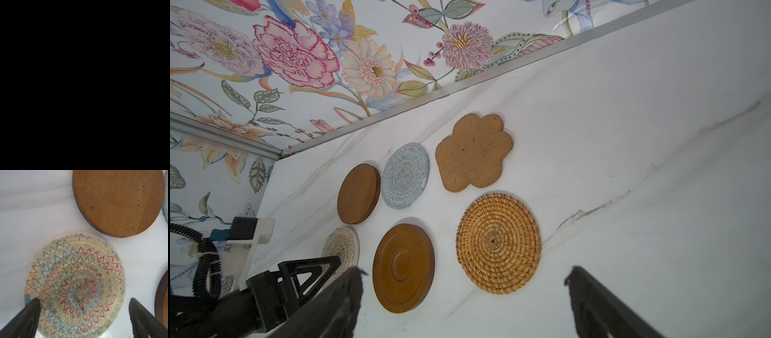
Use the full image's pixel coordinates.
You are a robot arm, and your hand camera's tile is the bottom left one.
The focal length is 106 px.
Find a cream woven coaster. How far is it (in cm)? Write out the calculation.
Pixel: (75, 276)
Edge pixels: (25, 287), (125, 287)
Apparent span = 125 - 25 = 100 px
True span ≈ 9.8 cm
Depth = focal length × true span / apparent span = 106 × 9.8 / 100 = 10.4 cm
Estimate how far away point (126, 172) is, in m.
0.11
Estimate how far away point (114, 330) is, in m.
0.12
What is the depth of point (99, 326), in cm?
10.6
